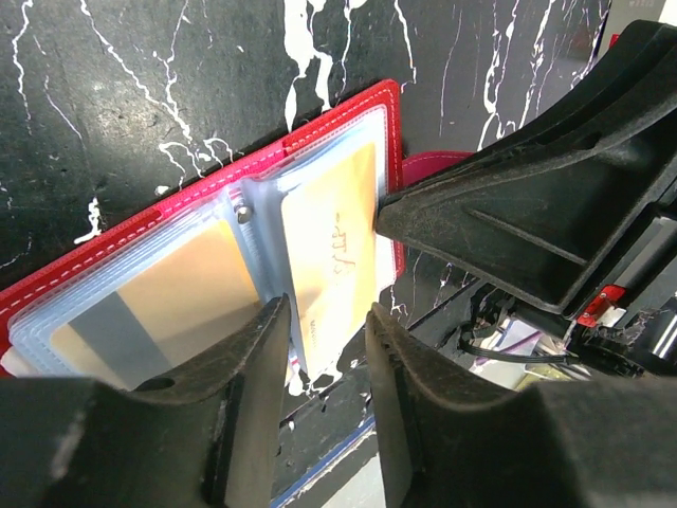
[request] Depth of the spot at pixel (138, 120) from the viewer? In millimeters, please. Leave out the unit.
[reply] 102
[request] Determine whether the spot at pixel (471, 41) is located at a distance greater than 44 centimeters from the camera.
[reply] no
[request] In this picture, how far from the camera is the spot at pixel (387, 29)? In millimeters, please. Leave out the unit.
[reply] 149
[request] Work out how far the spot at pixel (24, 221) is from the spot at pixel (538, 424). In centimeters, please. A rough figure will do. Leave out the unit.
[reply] 11
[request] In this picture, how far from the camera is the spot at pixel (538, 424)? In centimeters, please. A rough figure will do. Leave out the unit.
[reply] 3
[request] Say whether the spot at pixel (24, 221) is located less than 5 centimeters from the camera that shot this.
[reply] no
